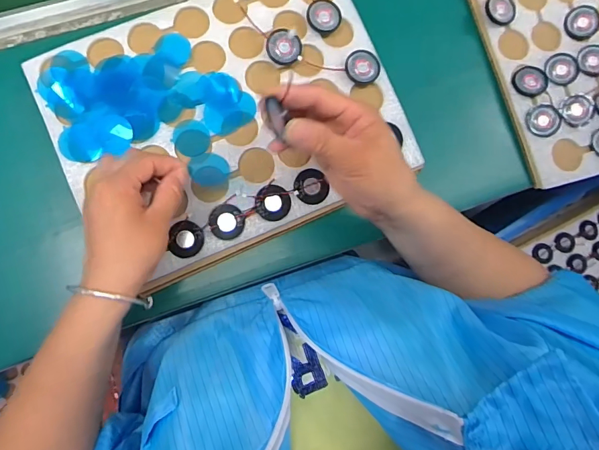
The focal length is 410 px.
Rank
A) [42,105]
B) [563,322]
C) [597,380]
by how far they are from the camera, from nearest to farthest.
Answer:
[597,380] → [563,322] → [42,105]

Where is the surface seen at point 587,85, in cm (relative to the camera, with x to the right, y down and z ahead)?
(31.5, -15.2, 47.6)

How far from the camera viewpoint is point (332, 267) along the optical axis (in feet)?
1.59

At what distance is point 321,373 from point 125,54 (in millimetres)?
339

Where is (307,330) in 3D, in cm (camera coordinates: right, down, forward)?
(0.5, 7.1, 27.8)

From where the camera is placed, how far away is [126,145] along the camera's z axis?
378 millimetres

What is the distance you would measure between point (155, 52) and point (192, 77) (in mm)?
45

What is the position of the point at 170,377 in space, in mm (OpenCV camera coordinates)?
(-91, 106, 284)

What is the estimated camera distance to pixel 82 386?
29.3 cm

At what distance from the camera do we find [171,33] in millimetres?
397

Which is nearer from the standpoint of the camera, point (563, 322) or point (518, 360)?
point (518, 360)

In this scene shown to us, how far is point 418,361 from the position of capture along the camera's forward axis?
0.26 m

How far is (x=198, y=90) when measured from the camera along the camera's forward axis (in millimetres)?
391

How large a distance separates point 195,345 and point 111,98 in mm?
247

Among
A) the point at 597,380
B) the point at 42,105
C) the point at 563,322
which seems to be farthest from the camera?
the point at 42,105

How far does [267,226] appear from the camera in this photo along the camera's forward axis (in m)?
0.39

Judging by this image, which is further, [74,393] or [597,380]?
[74,393]

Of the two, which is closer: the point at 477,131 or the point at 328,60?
the point at 328,60

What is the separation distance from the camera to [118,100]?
0.38 m

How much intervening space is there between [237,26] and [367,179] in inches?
8.86

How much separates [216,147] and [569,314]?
327 mm

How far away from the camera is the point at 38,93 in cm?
37.4

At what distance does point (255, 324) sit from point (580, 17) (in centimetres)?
49.5
